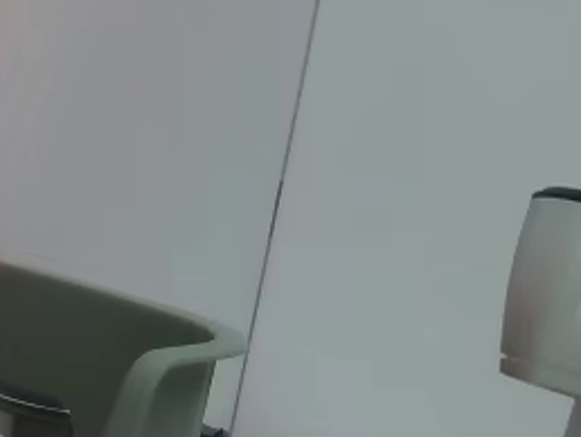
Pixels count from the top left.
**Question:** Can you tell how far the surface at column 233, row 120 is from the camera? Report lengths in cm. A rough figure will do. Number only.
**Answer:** 95

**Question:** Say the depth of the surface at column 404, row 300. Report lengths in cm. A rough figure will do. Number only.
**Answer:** 100

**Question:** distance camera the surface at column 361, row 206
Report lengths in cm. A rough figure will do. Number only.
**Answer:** 102

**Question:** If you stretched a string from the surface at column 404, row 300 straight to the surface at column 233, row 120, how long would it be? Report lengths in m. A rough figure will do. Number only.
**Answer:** 0.19

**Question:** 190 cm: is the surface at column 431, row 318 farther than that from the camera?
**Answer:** no

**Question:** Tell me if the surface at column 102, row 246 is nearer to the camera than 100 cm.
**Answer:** yes

